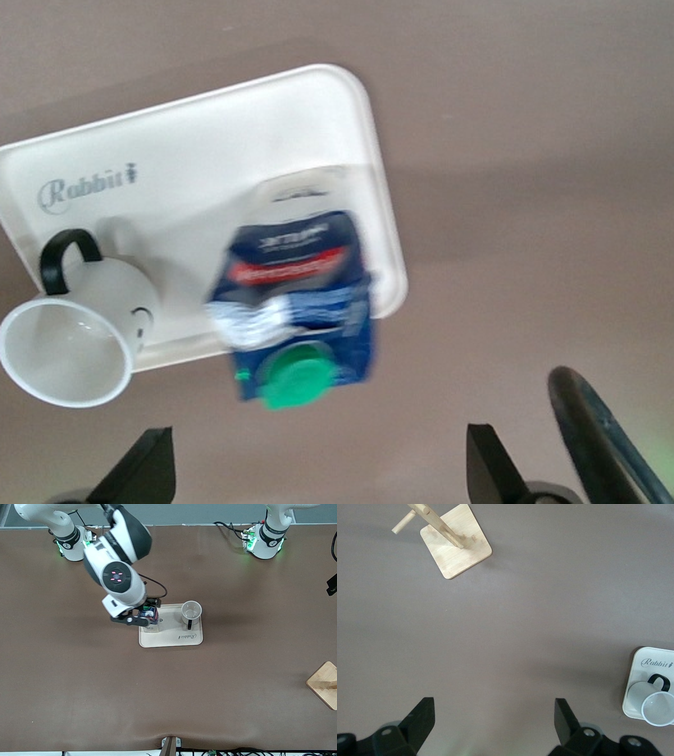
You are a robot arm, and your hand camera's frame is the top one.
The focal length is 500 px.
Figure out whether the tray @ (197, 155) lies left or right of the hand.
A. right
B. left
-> B
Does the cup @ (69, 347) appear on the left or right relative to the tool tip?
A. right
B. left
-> B
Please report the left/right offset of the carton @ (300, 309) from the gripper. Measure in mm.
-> 12 millimetres left.
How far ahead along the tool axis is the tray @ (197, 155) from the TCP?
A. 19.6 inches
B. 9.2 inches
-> B
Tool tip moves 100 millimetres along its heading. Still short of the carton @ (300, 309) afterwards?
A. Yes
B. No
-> B
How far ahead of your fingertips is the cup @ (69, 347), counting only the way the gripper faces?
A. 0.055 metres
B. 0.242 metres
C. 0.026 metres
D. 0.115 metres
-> B
